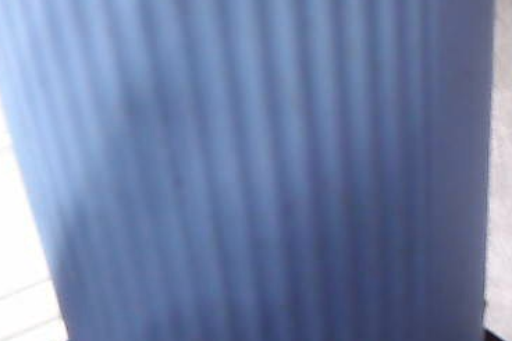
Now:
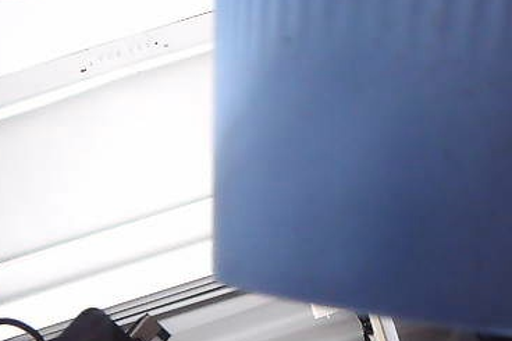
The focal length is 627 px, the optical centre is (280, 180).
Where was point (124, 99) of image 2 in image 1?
hidden
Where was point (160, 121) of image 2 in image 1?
hidden
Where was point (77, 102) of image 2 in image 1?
hidden
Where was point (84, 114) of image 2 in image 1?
hidden
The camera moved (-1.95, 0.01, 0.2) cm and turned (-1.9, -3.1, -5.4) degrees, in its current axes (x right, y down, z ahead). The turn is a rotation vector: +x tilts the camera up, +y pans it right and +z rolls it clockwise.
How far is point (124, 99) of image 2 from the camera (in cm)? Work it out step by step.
Same point in image 1: hidden, so can't triangulate
Depth ~ 212.3 cm
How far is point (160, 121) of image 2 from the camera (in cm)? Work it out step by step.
Same point in image 1: hidden, so can't triangulate
Depth ~ 213.4 cm
